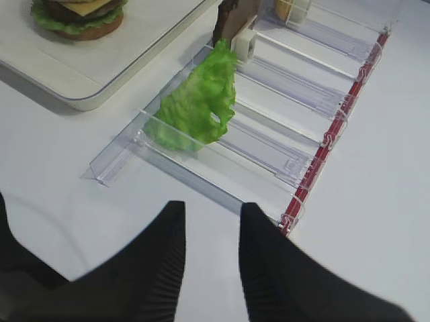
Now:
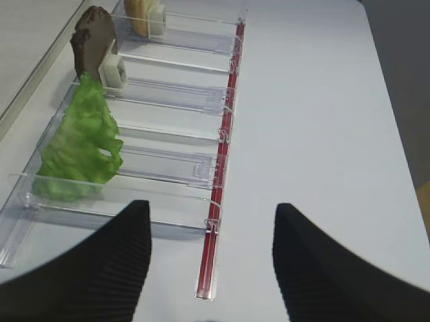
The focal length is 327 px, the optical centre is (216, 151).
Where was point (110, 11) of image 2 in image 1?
out of view
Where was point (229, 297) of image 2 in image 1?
hidden
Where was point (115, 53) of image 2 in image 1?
[251, 29]
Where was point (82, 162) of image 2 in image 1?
[192, 119]
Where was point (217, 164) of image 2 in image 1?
[311, 166]
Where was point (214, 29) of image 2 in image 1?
[355, 32]
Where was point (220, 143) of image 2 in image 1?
[321, 146]
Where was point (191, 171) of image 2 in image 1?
[283, 163]
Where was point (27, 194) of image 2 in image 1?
[139, 130]
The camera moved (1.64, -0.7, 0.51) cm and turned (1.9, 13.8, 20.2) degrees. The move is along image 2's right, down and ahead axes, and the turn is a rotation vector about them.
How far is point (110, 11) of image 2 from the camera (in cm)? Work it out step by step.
Match in image 1: out of view, so can't triangulate
Depth by eye: about 49.2 cm
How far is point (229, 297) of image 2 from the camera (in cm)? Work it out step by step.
Match in image 1: hidden, so can't triangulate
Depth by eye: about 26.5 cm
